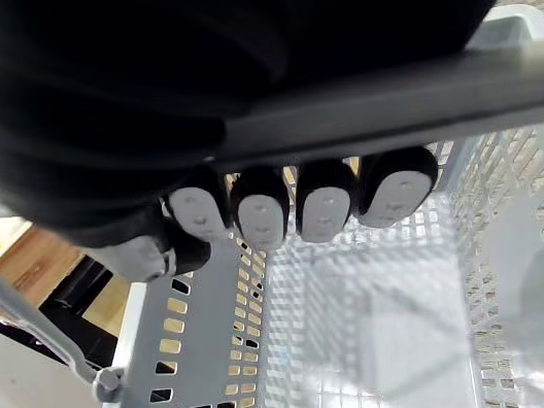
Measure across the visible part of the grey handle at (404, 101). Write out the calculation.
Real span ≈ 1.4 cm
Edges: (401, 73), (410, 145)
Span in pixels = √((410 - 401)² + (145 - 73)²) = 73 px
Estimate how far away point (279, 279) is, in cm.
36.9
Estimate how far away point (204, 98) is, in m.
0.054
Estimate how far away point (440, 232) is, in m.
0.325
